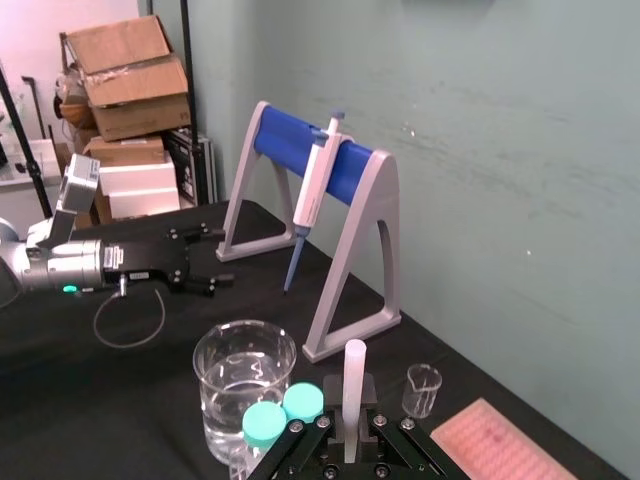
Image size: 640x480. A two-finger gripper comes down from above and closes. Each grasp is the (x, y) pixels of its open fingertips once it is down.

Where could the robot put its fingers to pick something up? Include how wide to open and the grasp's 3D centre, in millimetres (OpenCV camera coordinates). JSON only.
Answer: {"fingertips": [[395, 385], [444, 404]], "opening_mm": 60, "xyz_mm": [112, 175, 463]}

